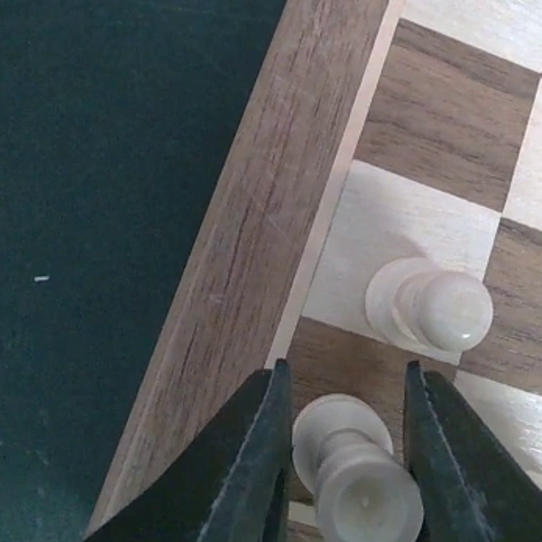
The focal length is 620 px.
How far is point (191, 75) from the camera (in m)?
0.135
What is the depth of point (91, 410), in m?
0.122
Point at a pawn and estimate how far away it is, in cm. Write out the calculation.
Location: (369, 508)
Opposite edges: (314, 500), (394, 460)
Apparent span = sqrt((394 - 314)**2 + (500 - 460)**2) = 89 px
Physical span ~ 1.1 cm
Distance = focal length * physical span / apparent span = 620 * 1.1 / 89 = 7.7 cm
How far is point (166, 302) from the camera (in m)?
0.128
